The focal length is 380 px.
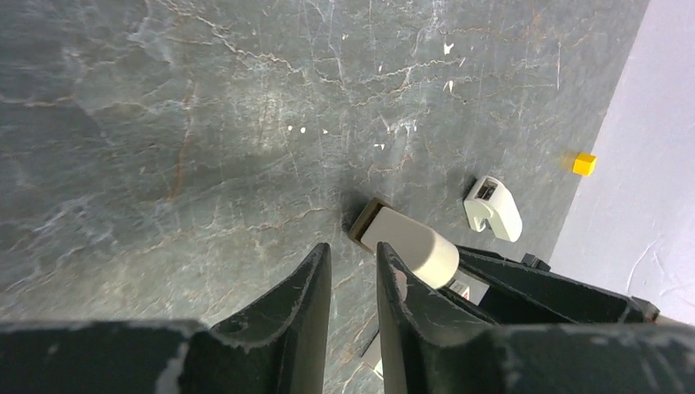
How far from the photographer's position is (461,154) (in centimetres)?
29.3

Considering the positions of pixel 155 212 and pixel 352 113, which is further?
pixel 352 113

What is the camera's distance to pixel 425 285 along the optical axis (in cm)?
9.8

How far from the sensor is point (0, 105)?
0.10m

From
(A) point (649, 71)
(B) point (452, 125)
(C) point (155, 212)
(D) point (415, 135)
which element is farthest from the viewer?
(A) point (649, 71)

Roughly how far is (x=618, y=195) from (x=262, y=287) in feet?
2.44

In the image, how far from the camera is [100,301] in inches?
5.10

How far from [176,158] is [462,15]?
0.19 meters

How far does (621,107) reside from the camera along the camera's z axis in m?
0.68

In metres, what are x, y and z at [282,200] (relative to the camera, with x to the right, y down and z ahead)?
(-0.029, 0.002, 0.174)

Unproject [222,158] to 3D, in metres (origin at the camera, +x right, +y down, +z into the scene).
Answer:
(-0.047, -0.014, 0.145)

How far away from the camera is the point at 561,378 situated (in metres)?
0.03

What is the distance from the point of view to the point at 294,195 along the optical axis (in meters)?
0.18

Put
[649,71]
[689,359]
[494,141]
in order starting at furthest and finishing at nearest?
[649,71] > [494,141] > [689,359]

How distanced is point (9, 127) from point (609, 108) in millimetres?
835

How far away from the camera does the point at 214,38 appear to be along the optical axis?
0.421 feet

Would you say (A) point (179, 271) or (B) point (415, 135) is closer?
(A) point (179, 271)

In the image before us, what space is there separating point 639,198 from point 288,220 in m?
0.74

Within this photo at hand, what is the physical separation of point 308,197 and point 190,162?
0.205ft

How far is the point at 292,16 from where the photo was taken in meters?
0.15

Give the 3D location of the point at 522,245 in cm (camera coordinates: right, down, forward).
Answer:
(24.7, 6.9, 53.3)

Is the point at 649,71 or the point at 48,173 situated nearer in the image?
the point at 48,173

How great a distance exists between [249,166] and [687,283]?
799mm
